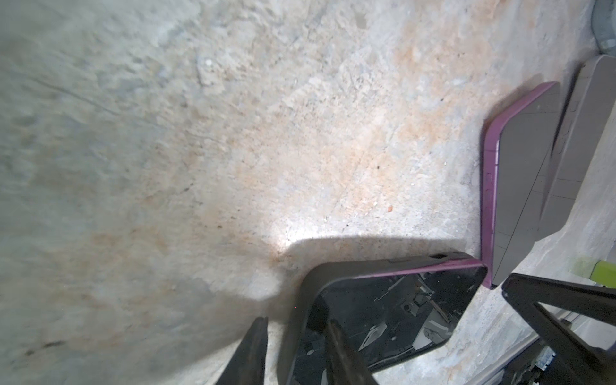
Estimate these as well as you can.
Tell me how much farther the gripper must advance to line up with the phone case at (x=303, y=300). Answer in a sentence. Counting only the direction the gripper points, the phone case at (x=303, y=300) is ahead of the jaw tips by 0.3 in.
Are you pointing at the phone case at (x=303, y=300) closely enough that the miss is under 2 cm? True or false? true
